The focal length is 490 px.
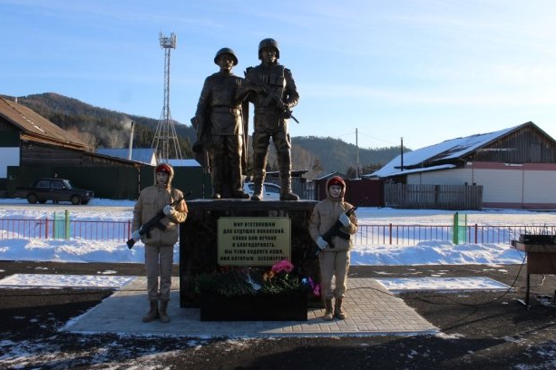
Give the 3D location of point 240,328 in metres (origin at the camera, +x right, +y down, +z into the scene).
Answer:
(-0.43, 1.65, 5.61)

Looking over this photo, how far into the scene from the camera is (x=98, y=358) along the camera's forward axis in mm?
4665

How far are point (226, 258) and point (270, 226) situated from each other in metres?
0.71

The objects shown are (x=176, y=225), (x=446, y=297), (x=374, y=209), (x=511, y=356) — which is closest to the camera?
(x=511, y=356)

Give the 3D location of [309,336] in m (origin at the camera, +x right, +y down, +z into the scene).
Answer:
(0.35, 1.67, 5.38)

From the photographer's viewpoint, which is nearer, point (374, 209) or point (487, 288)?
point (487, 288)

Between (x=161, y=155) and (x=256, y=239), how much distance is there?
53296 mm

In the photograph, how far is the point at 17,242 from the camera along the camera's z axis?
1134 centimetres

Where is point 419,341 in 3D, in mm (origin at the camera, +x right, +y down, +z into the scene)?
(1527, 1688, 5280)

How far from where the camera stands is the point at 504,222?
66.1 feet

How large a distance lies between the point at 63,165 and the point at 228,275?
28596mm

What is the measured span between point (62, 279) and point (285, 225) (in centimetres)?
441

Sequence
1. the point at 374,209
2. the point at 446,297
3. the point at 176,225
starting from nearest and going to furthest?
the point at 176,225, the point at 446,297, the point at 374,209

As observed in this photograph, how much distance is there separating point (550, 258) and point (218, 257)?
457 cm

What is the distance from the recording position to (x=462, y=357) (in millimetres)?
4822

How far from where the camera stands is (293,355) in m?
4.82

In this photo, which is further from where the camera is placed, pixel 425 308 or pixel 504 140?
pixel 504 140

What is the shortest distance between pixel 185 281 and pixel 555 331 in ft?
15.1

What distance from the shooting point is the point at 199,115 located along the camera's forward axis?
23.7 ft

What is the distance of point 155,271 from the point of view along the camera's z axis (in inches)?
230

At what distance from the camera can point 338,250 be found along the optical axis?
230 inches

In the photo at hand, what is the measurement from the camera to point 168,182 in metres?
5.92

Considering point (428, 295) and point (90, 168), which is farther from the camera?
point (90, 168)
